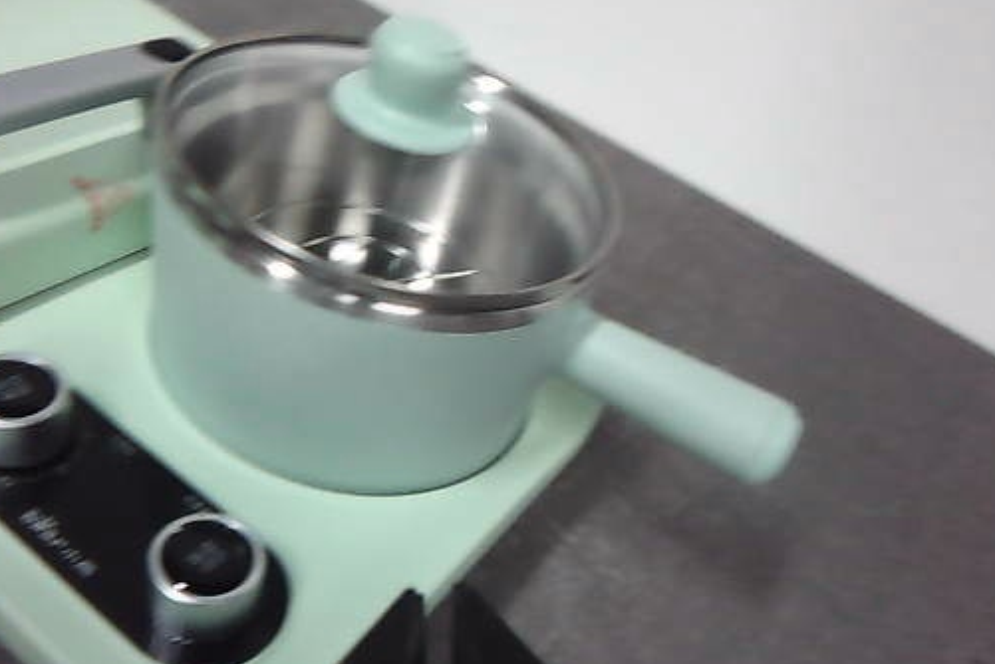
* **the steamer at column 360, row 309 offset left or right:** 0.022 m left
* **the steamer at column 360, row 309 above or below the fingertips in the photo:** above
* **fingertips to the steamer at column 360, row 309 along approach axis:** 0.143 m
